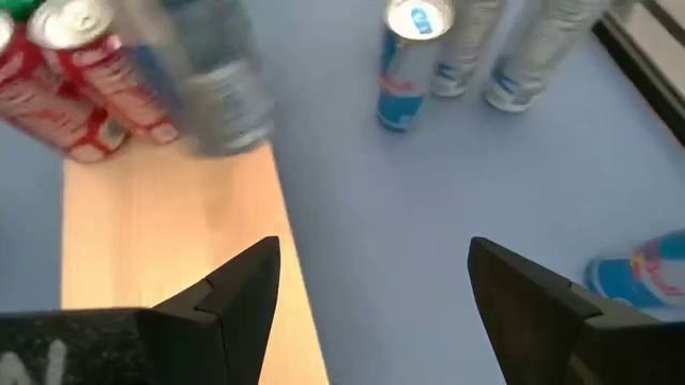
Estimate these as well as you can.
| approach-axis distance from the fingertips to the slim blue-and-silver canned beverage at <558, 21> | 21.1cm |
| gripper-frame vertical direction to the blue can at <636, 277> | Down |
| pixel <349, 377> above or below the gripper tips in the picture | Below |
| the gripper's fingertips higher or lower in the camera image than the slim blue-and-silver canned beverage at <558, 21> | Lower |
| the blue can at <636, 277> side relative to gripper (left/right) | Right |
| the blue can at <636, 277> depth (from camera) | 26.1cm |
